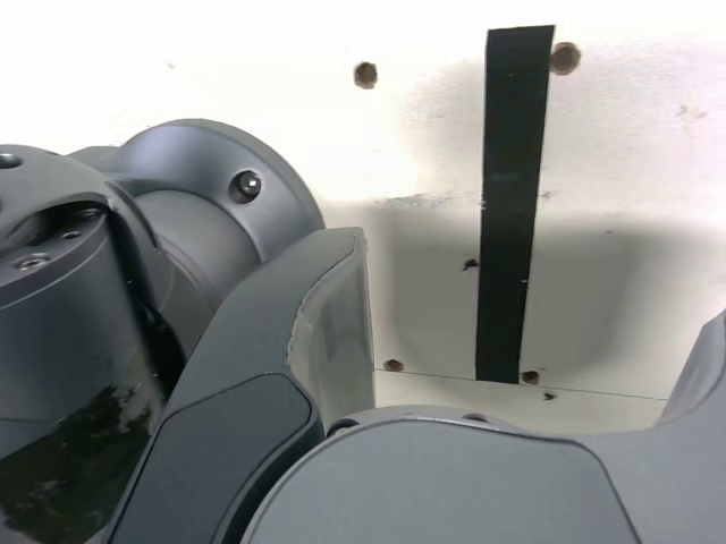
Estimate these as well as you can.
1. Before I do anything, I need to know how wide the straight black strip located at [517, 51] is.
roughly 1.9 centimetres
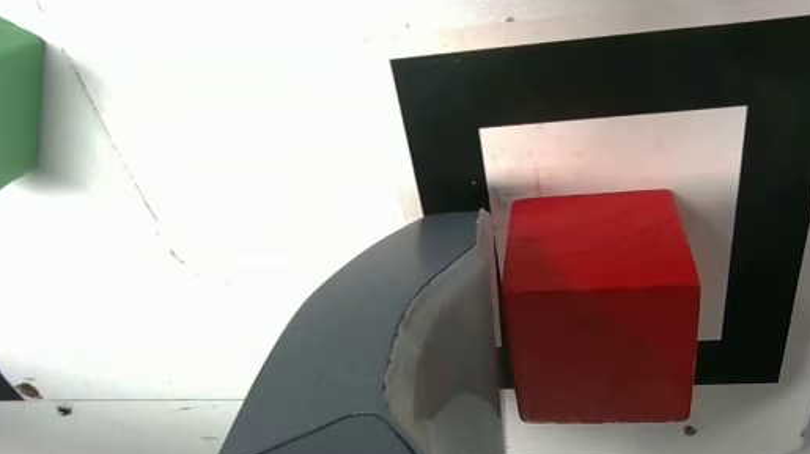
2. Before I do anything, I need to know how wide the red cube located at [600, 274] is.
roughly 3.8 centimetres
